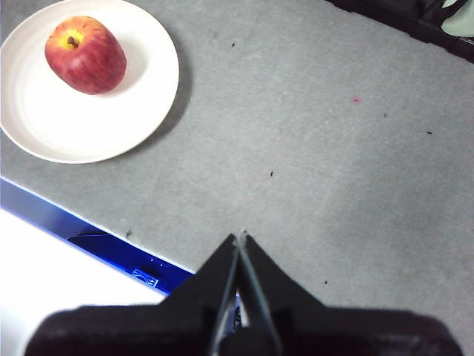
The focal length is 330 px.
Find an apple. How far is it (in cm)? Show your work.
Pixel: (83, 52)
Opposite edges: (63, 79), (110, 32)
Size in pixels = √((110 − 63)² + (79 − 32)²) = 66 px
Real size ≈ 6.5 cm
Distance = focal length × real size ÷ size in pixels = 330 × 6.5 ÷ 66 = 32.5 cm
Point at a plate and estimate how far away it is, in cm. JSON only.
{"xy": [60, 124], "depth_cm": 37.2}
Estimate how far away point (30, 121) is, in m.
0.37
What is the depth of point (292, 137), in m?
0.38
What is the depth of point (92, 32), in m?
0.32
